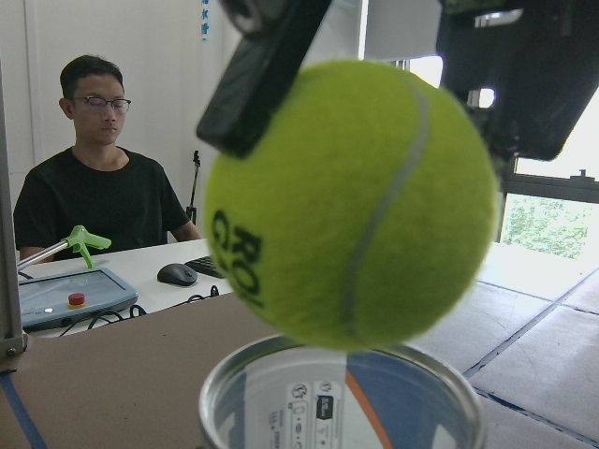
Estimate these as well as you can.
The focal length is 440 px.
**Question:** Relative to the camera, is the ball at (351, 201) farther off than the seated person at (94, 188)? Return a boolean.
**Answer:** False

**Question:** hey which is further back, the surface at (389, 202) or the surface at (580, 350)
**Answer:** The surface at (580, 350).

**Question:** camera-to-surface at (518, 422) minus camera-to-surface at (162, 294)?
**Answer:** Approximately -554 millimeters.

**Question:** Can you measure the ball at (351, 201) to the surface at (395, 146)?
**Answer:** Approximately 13 millimeters.

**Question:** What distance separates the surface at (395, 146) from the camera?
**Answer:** Approximately 83 millimeters.

